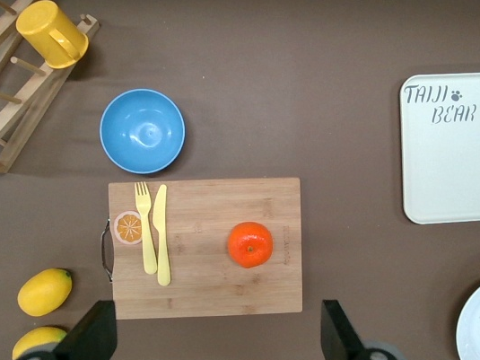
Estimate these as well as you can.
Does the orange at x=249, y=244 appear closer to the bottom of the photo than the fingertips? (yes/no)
No

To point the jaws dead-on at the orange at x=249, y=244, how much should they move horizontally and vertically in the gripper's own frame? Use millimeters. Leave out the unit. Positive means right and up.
[23, -79]

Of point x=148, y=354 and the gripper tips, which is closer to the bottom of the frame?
Point x=148, y=354

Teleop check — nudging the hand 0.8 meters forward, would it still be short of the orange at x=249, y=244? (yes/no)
No

